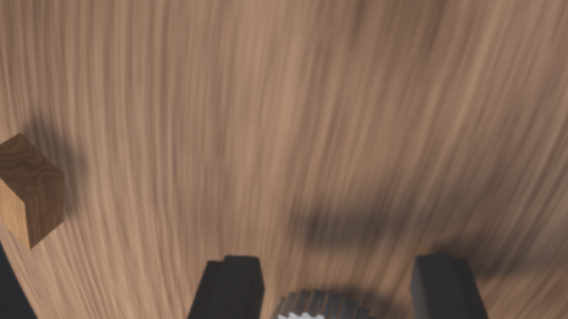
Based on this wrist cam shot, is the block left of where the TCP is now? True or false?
true
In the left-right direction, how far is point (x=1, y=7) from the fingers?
left: 12.5 cm
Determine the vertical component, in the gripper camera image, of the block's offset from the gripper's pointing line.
up: 1.2 cm
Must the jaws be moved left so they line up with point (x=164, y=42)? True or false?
true
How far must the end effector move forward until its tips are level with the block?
around 1.8 cm
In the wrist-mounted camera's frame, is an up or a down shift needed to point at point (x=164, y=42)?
up
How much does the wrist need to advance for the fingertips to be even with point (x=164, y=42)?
around 2.0 cm
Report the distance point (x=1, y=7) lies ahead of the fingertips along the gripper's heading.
around 4.0 cm
